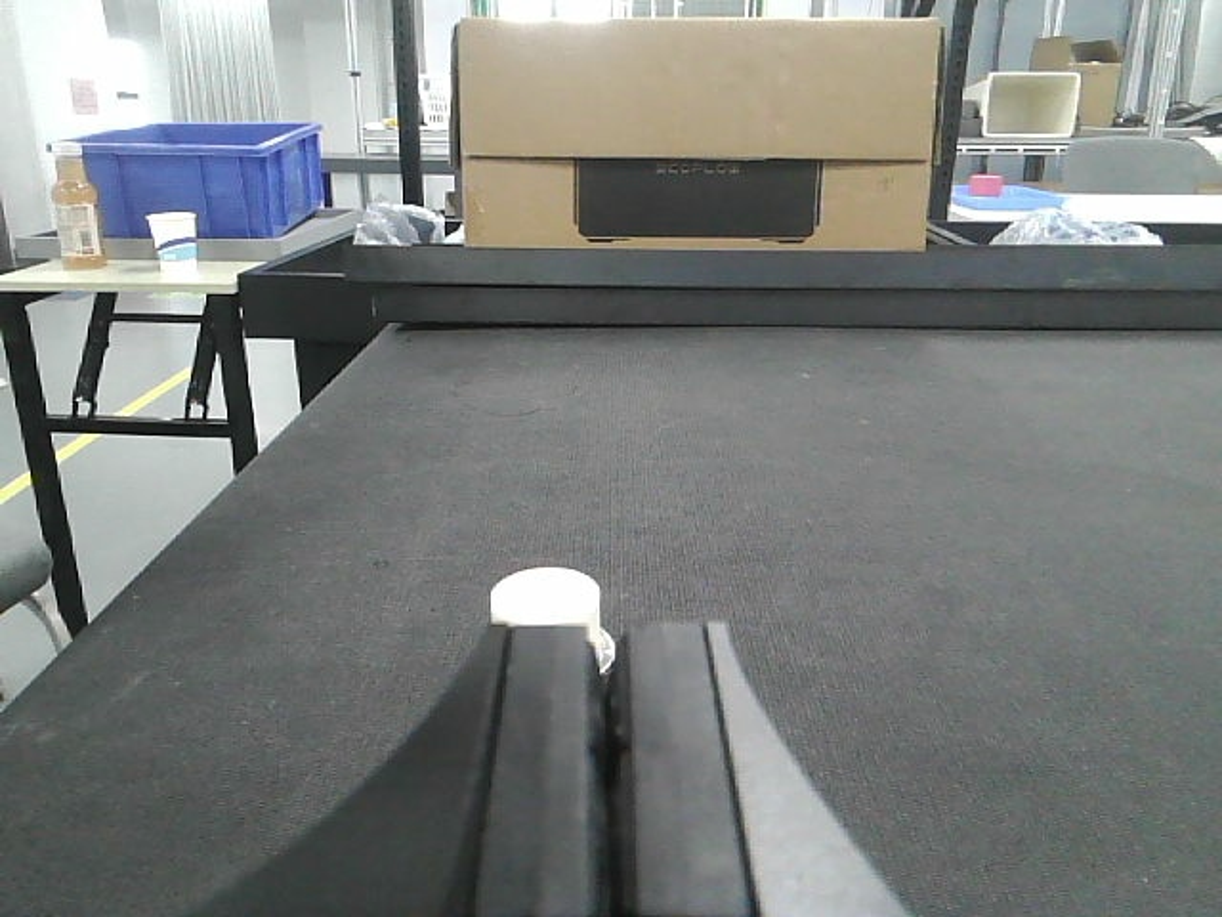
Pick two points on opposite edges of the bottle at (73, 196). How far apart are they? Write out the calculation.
Physical size ≈ 17.4 cm
Edge pixels: (67, 141), (83, 268)
Size in pixels = √((83 - 67)² + (268 - 141)²) = 128 px
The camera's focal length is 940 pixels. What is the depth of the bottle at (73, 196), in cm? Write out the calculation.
Depth = focal length × physical size / size in pixels = 940 × 17.4 / 128 = 127.8 cm
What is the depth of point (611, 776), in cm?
8.3
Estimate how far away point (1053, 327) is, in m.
0.910
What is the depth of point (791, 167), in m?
0.900
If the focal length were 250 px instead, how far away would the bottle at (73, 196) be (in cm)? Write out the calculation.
Depth = focal length × physical size / size in pixels = 250 × 17.4 / 128 = 34.0 cm
